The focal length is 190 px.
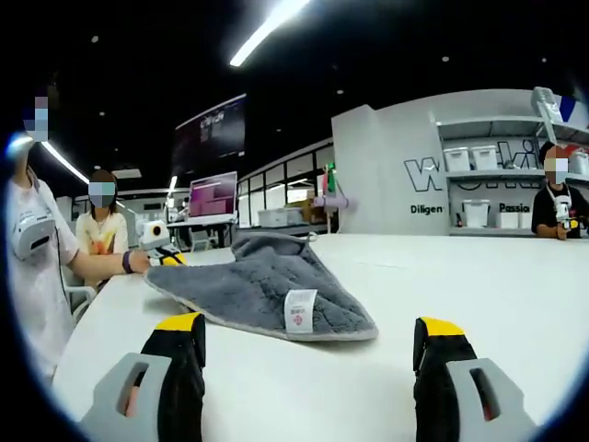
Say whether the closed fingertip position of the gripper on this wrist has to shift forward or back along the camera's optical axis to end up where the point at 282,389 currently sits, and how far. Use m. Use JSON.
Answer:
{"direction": "back", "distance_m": 0.024}

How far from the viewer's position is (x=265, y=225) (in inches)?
108.37

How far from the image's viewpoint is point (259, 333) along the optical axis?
185 millimetres

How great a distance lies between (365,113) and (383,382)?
332.4 cm

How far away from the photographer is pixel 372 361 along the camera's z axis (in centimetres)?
12.6

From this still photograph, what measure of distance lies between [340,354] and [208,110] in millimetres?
1230

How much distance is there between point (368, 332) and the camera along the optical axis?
0.501 feet

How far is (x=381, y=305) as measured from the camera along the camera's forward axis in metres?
0.231

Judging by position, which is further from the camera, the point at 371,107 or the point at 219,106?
the point at 371,107

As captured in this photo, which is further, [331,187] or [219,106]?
[331,187]

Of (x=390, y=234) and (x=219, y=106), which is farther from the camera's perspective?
(x=390, y=234)

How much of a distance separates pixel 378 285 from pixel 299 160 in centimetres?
468.8

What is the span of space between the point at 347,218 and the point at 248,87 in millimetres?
2505

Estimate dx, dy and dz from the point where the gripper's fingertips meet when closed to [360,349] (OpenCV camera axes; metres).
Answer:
(0.037, 0.050, 0.018)

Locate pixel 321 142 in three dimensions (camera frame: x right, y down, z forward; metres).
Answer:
(0.357, -2.007, 4.062)

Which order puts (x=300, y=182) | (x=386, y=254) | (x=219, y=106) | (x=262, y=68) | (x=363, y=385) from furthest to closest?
(x=300, y=182) → (x=262, y=68) → (x=219, y=106) → (x=386, y=254) → (x=363, y=385)

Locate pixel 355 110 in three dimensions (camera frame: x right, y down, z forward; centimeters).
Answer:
(82.2, -200.1, 268.9)

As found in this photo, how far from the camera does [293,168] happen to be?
4.771m

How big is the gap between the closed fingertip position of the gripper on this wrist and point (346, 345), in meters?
0.061

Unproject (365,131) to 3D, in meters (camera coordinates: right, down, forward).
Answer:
(0.937, -1.564, 2.656)

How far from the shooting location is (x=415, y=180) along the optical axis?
2329mm

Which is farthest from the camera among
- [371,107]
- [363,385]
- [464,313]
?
[371,107]

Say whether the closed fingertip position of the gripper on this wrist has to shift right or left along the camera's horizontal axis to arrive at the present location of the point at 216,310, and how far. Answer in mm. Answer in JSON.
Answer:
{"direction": "left", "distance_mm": 121}

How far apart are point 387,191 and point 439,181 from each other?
0.789 metres

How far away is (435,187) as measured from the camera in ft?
6.997

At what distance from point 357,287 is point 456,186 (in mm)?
2509

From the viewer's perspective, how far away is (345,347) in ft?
0.496
